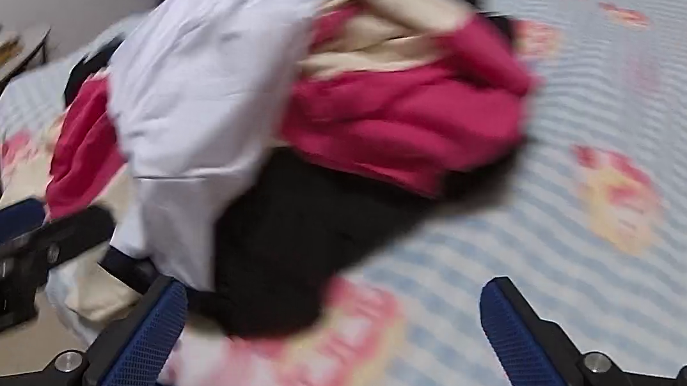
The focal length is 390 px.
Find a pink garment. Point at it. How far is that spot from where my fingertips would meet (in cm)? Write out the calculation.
Where the fingertips would meet: at (331, 278), depth: about 12.9 cm
Pink garment: at (402, 128), depth: about 30.4 cm
Ahead = object depth - fingertip depth = 30.4 - 12.9 = 17.5 cm
Right of the fingertips: about 5.7 cm
Down from the fingertips: about -7.0 cm
Straight-line distance = sqrt(ahead^2 + right^2 + down^2) = sqrt(17.5^2 + 5.7^2 + (-7.0)^2) = 19.7 cm
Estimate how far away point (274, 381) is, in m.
0.239
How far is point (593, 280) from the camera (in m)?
0.270
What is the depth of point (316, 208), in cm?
29.5
